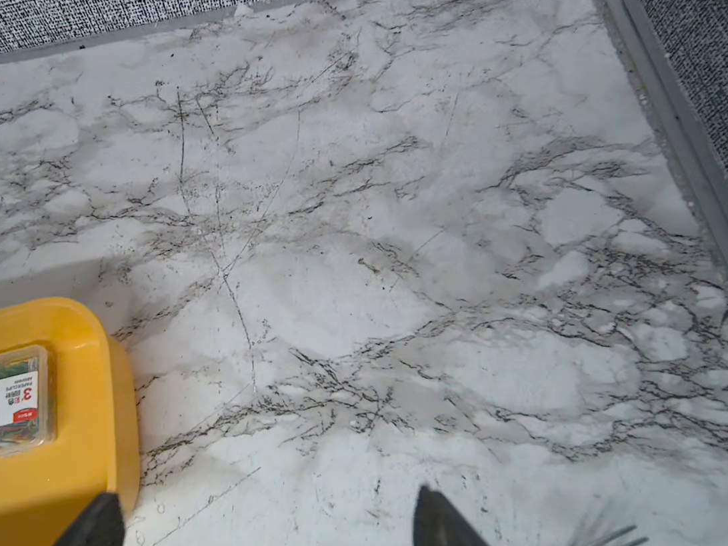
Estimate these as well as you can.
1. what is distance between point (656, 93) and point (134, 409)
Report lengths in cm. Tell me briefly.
About 50 cm, straight-line.
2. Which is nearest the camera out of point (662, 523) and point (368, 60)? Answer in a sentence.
Point (662, 523) sits closer.
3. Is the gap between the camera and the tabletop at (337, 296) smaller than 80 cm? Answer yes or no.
Yes
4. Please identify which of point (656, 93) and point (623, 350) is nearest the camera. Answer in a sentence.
It looks like point (623, 350) is nearer.
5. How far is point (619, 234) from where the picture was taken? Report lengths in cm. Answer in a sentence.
It's roughly 39 cm from the lens.
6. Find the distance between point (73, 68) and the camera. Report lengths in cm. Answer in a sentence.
I'd estimate 43 cm.
